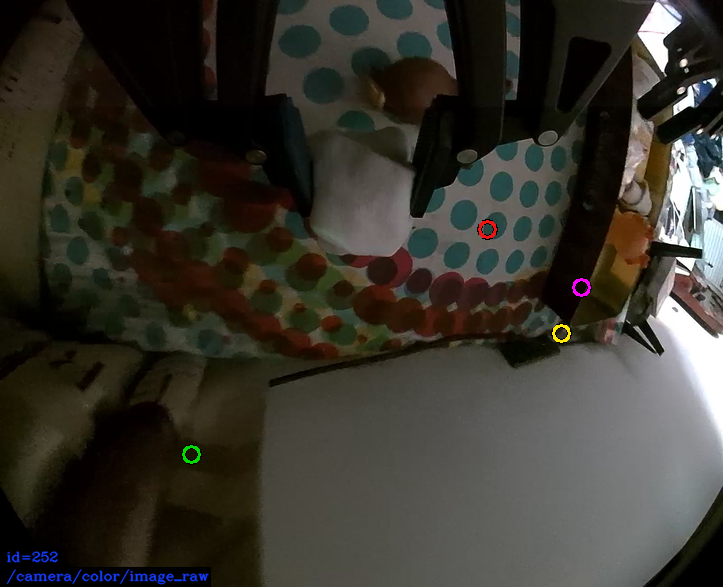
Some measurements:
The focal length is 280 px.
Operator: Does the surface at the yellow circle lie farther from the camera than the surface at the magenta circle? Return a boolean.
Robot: True
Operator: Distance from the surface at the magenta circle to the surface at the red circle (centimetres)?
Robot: About 11.8 cm.
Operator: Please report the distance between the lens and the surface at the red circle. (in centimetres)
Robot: About 21.0 cm.
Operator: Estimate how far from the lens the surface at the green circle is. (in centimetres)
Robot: About 13.1 cm.
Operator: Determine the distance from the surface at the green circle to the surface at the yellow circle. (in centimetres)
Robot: About 44.8 cm.
